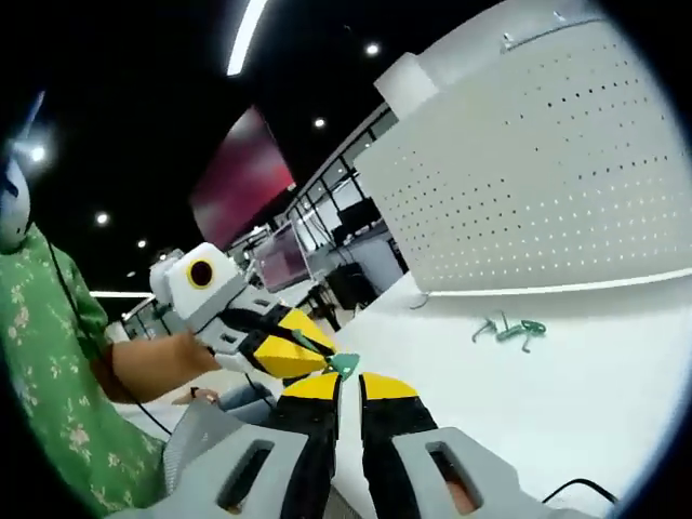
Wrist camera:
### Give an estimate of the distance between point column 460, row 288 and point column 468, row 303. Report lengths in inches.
1.8 inches

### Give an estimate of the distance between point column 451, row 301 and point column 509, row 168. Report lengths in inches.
11.9 inches

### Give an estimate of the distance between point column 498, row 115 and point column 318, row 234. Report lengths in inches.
219.4 inches

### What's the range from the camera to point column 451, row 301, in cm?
45.8 centimetres

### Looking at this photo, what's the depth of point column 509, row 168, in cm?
25.0 centimetres

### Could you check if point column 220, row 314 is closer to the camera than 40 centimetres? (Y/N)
Y

